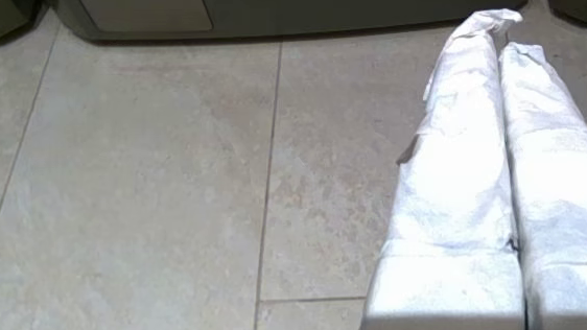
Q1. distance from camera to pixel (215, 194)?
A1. Close to 0.915 meters.

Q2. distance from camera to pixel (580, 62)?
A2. Close to 0.925 meters.

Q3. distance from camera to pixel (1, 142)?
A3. Close to 1.001 meters.

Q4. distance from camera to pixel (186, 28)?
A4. Close to 0.991 meters.

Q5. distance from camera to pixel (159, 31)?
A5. Close to 0.999 meters.

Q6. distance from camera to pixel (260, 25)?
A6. Close to 0.981 meters.

